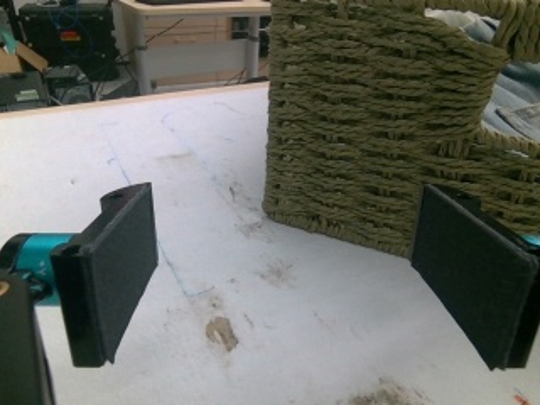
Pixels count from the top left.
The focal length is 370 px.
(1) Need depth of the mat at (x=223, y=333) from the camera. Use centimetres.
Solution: Looks like 15.3 cm.
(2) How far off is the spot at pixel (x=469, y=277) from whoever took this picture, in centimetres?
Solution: Close to 8.6 cm.
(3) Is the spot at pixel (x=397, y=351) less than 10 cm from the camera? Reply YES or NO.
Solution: NO
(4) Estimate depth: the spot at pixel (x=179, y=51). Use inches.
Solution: Maybe 66.2 in.
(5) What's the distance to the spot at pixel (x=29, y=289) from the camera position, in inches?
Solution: Approximately 2.4 in.
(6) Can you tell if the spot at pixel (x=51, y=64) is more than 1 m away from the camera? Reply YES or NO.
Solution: YES
